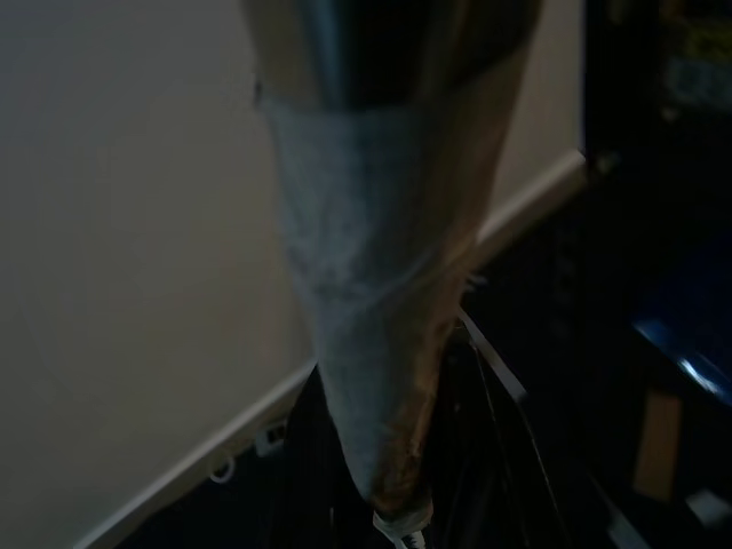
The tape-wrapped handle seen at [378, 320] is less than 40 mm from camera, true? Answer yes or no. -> No.
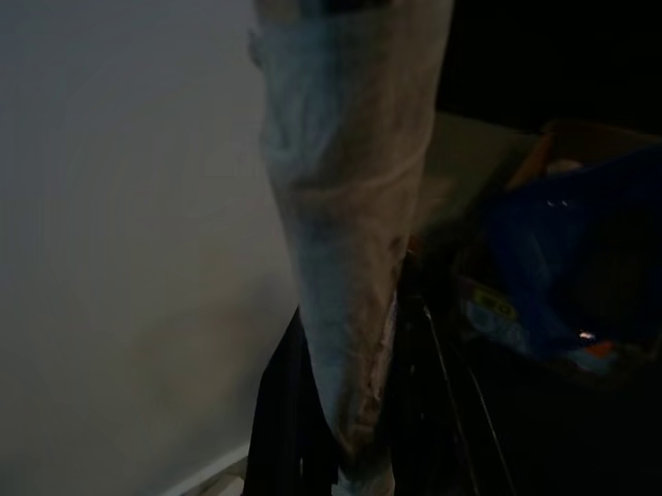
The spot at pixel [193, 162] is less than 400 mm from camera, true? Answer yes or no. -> Yes.
